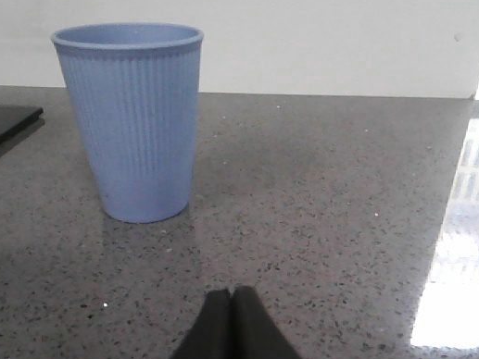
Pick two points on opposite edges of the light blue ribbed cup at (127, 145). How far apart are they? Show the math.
True span ≈ 12.3 cm
Edges: (127, 23), (127, 222)
Apparent span = 222 - 23 = 199 px
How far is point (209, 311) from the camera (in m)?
0.099
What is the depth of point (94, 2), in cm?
50.7
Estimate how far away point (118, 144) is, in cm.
24.8
